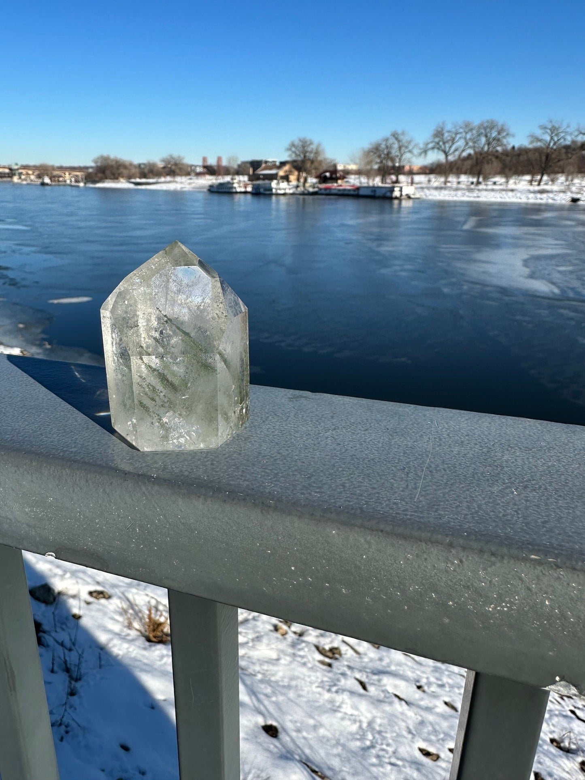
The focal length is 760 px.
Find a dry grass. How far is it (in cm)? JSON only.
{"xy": [148, 621], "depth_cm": 400.2}
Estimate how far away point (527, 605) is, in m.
3.685
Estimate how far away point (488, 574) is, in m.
3.686
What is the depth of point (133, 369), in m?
3.715
